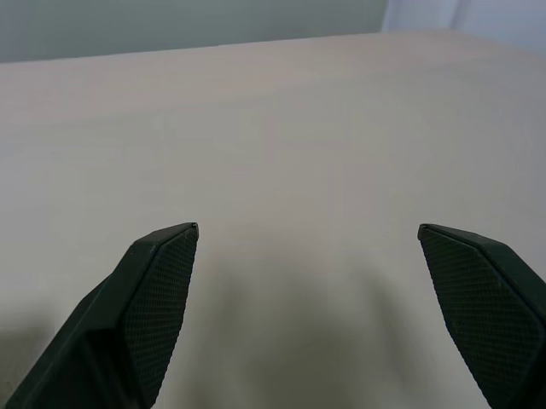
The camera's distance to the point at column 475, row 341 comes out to 2.9in.
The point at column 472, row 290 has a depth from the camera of 3.0in.
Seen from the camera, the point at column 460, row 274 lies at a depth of 3.2in.
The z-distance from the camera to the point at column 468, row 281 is 3.0in.
